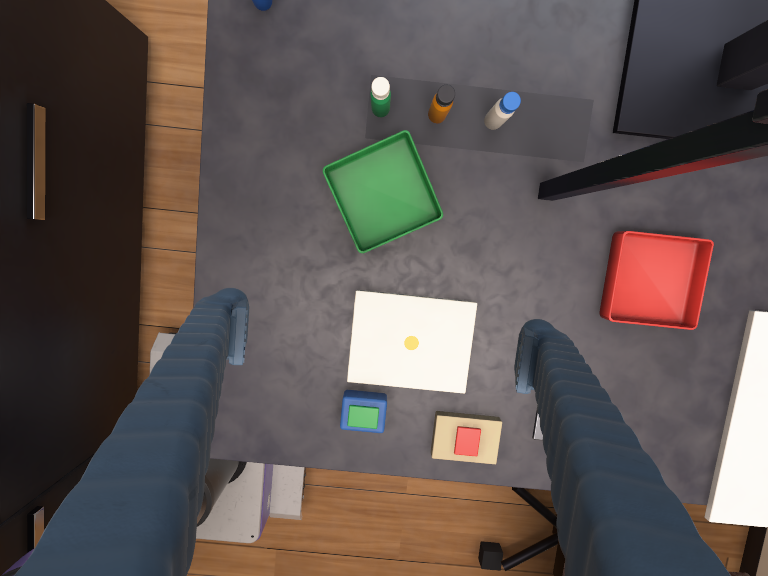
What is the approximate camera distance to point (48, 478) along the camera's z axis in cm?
103.7

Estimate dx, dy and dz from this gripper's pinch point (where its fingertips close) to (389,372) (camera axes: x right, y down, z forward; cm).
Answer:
(0.9, 9.2, 31.7)

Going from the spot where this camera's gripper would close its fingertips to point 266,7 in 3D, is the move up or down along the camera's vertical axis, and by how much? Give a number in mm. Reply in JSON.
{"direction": "up", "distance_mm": 414}

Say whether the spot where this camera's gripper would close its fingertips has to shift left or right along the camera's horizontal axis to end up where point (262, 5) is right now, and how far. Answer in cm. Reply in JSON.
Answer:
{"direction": "left", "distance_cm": 16.2}

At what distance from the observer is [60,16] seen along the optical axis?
93.0 centimetres

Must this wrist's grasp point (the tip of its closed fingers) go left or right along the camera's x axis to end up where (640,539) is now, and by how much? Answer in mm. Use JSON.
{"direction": "right", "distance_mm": 51}

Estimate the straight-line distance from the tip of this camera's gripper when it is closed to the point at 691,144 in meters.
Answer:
0.265

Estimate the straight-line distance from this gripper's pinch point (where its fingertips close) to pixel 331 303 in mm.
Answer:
326

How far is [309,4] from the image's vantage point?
56.6 cm

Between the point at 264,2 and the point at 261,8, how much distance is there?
0.013 metres

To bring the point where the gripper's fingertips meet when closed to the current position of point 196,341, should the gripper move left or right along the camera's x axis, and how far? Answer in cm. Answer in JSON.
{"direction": "left", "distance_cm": 8.3}

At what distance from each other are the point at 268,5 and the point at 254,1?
20 mm

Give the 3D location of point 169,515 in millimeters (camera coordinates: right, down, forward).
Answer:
(-40, 42, 77)

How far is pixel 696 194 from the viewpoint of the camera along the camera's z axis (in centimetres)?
60.0

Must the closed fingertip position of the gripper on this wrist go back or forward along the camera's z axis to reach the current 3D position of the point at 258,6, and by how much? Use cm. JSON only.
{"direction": "forward", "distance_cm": 25.4}

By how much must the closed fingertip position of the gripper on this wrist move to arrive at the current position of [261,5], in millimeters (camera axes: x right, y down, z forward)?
(-163, -412, 250)

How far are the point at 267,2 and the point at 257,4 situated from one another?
0.044 ft

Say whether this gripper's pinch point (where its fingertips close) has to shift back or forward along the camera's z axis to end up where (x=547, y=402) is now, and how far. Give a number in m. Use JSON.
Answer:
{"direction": "back", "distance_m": 0.111}

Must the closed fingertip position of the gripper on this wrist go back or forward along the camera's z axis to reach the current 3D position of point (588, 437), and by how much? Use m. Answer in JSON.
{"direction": "back", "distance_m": 0.173}

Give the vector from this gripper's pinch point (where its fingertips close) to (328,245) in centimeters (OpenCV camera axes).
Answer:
(-8.1, -9.7, 30.5)
